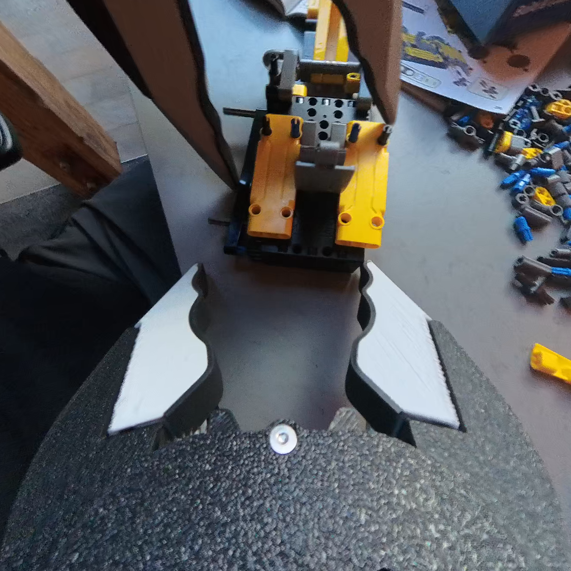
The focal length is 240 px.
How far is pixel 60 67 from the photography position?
105.8 cm

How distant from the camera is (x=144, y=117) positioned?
0.18 m

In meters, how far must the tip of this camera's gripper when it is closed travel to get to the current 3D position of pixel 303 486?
0.12

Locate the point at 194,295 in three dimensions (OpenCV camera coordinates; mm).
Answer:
(-39, 4, 102)

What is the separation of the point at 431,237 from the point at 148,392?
0.564 ft

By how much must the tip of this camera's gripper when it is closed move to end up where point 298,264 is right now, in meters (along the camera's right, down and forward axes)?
(0.008, 0.001, -0.007)

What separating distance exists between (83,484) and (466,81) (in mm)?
282

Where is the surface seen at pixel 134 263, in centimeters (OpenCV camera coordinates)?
(-14.9, -2.2, 23.7)

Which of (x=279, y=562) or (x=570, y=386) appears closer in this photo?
(x=279, y=562)

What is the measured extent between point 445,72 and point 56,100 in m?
0.99

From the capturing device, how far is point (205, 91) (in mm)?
115

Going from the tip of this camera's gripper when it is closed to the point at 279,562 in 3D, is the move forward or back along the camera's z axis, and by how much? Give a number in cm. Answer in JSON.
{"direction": "back", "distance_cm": 11.6}

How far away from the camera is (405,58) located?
0.18m

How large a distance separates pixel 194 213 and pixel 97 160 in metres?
0.95

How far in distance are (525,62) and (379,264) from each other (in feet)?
0.63

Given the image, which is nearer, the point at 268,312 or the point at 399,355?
the point at 399,355

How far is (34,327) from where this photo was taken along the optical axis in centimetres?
14.0

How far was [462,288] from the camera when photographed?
14.9 cm

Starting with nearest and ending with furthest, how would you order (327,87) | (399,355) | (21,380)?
(399,355)
(21,380)
(327,87)

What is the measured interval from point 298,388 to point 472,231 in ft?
0.49

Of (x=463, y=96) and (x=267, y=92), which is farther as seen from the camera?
(x=463, y=96)

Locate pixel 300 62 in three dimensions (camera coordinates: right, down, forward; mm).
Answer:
(10, -144, 155)

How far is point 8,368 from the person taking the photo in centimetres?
11.7

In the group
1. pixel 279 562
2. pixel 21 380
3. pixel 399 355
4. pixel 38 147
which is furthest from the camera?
pixel 38 147

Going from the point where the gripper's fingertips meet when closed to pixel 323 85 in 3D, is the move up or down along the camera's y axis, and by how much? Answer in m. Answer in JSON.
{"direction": "up", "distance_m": 0.121}

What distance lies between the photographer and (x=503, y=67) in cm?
17.6

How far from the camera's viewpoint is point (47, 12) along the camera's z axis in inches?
44.44
